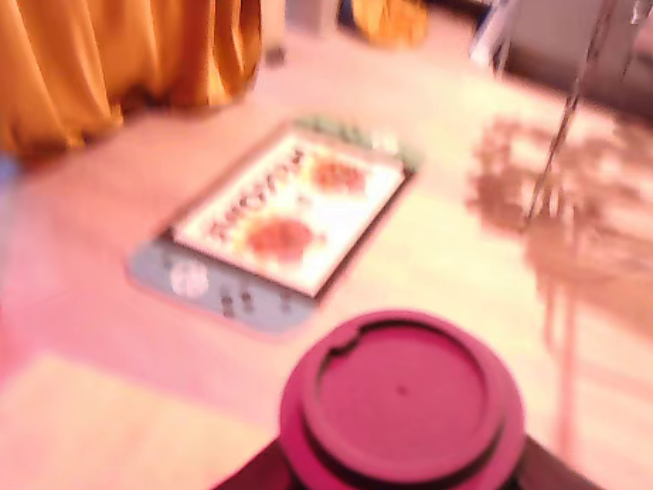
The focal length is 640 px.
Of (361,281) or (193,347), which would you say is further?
(361,281)

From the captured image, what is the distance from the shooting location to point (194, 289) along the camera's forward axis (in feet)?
4.495

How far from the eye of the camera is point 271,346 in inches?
50.00

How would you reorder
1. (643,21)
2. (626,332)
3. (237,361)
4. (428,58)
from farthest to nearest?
(428,58) > (643,21) > (626,332) > (237,361)

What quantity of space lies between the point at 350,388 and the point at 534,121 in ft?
7.036

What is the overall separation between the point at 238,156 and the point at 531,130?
0.941m

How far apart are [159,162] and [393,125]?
2.317 ft

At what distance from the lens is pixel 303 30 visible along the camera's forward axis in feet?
7.831

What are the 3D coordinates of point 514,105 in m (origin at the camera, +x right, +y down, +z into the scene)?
(0.640, -0.475, 2.154)

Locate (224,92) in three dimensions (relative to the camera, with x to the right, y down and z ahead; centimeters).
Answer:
(-30.5, -45.8, 197.5)

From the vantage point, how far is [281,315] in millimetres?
1329

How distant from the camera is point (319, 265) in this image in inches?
57.32

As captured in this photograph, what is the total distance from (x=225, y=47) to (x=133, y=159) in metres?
0.437

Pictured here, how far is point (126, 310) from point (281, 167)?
0.615 m

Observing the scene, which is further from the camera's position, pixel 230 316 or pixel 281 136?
pixel 281 136

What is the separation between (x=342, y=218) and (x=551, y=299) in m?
0.540

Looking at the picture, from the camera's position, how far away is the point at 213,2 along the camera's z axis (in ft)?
5.676

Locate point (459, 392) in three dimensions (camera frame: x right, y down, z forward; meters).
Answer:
(0.019, 0.022, 0.091)

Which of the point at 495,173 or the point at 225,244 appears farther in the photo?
the point at 495,173

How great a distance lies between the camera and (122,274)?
1397mm

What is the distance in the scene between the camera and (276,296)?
1.367 metres

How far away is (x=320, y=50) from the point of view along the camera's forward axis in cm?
234.4

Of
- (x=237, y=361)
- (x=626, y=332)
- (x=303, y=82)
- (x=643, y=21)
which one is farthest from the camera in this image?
(x=303, y=82)
